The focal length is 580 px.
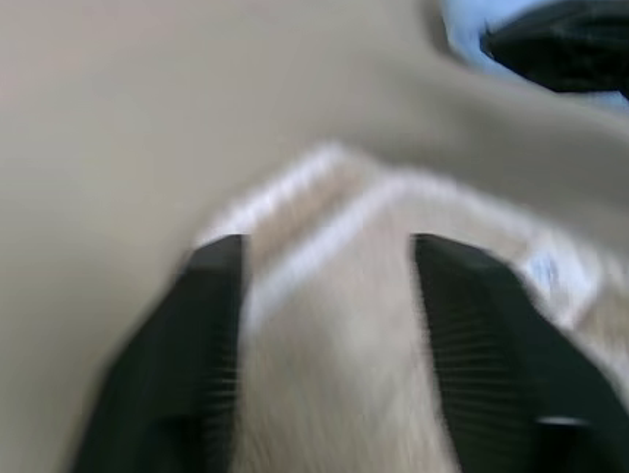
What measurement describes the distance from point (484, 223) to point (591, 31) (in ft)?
0.325

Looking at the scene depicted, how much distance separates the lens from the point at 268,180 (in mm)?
259

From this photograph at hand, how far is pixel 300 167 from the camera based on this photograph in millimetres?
270

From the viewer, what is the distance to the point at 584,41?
0.185 metres

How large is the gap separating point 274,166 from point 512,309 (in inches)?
7.85

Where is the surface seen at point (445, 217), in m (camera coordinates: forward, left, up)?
(0.263, -0.058, 0.009)

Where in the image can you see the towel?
[357, 409]

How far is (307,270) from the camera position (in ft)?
0.745

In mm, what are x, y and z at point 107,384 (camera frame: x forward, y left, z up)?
(70, 25, -18)

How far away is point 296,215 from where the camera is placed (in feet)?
0.809

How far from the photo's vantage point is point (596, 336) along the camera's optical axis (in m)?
0.225

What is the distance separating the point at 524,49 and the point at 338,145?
114mm

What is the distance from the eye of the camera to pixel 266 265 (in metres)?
0.225

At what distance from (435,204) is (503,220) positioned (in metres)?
0.031

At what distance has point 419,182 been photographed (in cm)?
27.8
